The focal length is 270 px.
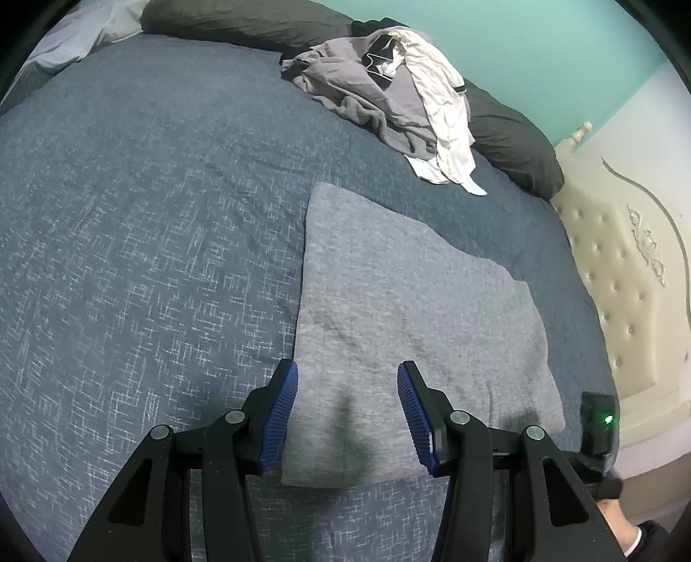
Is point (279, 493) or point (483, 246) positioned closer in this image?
point (279, 493)

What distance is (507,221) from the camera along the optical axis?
64.5cm

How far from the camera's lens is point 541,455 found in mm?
52

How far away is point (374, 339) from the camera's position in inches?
9.40

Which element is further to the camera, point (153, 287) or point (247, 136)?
point (247, 136)

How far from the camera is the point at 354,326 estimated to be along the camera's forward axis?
23.4 cm

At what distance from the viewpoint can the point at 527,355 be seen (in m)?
0.357

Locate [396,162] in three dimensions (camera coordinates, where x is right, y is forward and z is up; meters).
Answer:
(0.092, 0.463, 0.253)

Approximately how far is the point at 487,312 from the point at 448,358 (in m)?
0.130

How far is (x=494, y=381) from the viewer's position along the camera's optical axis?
0.973 ft

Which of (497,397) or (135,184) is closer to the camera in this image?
(135,184)

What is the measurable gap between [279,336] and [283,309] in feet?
0.085

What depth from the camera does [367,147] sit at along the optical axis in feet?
1.437

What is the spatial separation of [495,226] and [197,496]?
0.720 metres

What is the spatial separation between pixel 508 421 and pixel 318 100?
662mm

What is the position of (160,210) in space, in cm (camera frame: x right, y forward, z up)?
(-18.5, 20.5, 8.3)

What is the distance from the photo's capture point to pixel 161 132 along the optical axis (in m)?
0.242

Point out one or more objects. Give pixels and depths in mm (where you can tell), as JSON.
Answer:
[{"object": "cream tufted headboard", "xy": [626, 282]}, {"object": "blue bedspread", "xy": [129, 216], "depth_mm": 185}, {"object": "grey folded garment", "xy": [410, 303], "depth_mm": 282}]
